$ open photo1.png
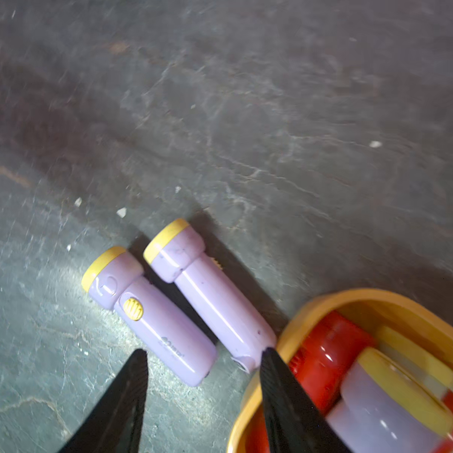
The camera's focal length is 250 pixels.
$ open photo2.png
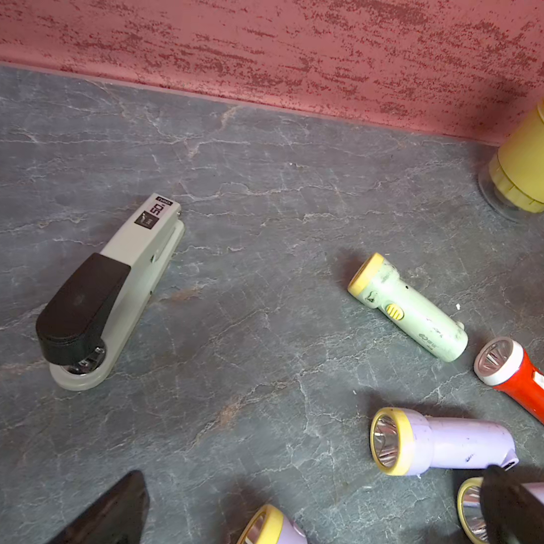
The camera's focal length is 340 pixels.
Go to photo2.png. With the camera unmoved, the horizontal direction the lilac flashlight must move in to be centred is left.
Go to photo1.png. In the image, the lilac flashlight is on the left.
